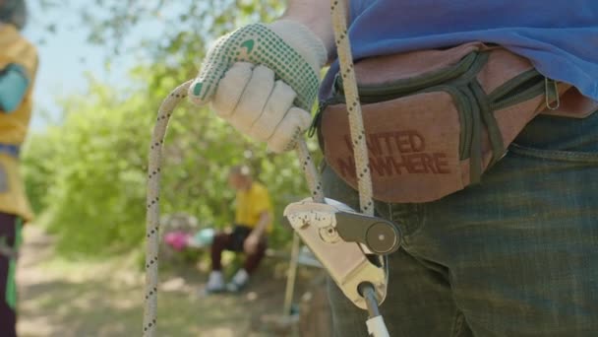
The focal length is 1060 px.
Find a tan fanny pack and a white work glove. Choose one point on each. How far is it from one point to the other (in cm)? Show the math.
Tan fanny pack: at (440, 117), depth ~ 115.0 cm
White work glove: at (264, 81), depth ~ 113.0 cm
Offset across the image ~ 19.3 cm
Depth offset = 115.0 - 113.0 = 2.0 cm
Straight-line distance = sqrt(offset across the image**2 + depth offset**2) = sqrt(19.3**2 + 2.0**2) = 19.4 cm
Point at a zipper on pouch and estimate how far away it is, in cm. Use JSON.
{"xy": [400, 86], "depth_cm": 119.0}
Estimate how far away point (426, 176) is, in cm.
117.5
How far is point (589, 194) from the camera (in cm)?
112.8
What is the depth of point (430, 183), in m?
1.173
